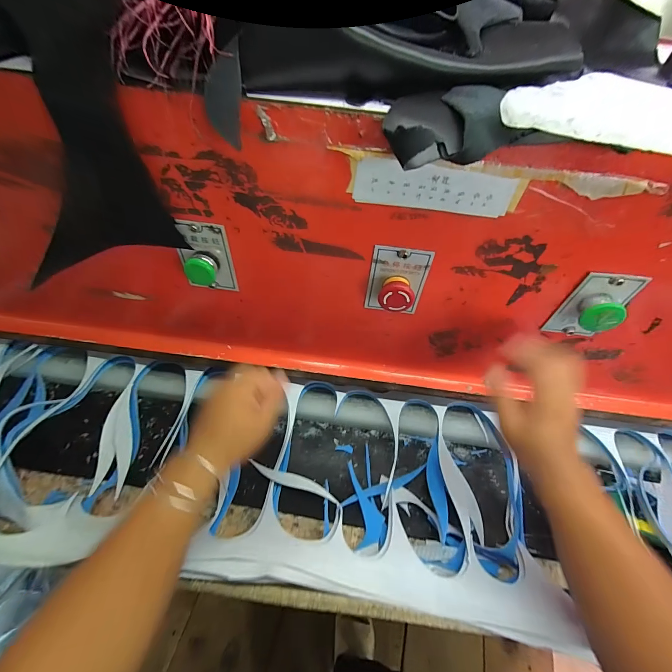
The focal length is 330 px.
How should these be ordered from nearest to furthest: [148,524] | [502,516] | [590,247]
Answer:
[148,524], [590,247], [502,516]

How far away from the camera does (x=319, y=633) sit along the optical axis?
1004 mm

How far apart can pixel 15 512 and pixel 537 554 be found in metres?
0.64

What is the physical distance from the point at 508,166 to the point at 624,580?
354mm

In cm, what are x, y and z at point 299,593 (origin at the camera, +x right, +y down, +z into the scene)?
(-4.0, 28.3, 35.7)

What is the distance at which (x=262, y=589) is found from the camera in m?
0.35

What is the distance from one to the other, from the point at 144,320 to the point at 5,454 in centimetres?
25.4

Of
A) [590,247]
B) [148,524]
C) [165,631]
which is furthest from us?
[165,631]

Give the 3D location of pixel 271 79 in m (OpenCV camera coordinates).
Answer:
(-0.052, -0.208, 0.264)

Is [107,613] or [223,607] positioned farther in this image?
[223,607]

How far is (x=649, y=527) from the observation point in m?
0.44

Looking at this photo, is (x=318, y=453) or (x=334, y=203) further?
(x=318, y=453)

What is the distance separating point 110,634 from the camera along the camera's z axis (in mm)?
230

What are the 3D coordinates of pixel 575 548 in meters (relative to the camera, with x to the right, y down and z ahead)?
(0.219, 0.194, 0.297)

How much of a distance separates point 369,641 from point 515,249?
121.6 cm

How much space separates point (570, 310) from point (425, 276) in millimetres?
168

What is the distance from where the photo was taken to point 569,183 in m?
0.26

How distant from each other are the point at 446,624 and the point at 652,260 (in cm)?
41.9

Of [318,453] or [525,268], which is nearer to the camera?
[525,268]

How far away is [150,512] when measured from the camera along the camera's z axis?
27.7cm

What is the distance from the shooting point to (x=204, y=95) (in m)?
0.24

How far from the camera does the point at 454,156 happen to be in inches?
8.90

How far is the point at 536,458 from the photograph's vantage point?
0.31m
